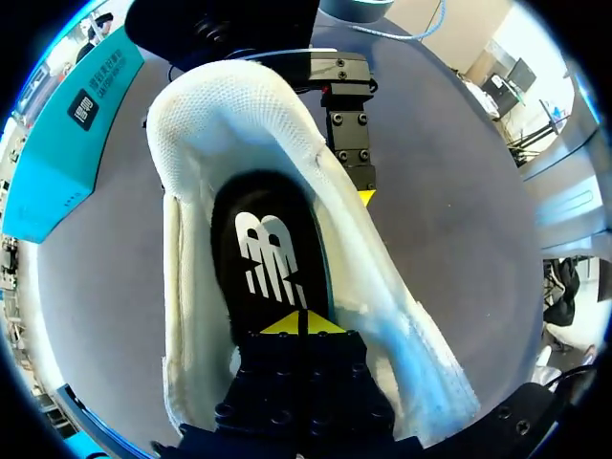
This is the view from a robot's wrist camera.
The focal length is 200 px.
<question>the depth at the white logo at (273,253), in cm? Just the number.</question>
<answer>10.9</answer>
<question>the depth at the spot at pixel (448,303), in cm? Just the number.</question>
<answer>14.2</answer>
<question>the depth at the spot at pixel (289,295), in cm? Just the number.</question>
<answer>10.9</answer>
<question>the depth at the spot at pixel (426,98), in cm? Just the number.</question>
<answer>19.0</answer>
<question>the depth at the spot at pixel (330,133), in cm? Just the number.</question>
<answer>9.6</answer>
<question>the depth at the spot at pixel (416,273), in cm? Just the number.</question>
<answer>14.6</answer>
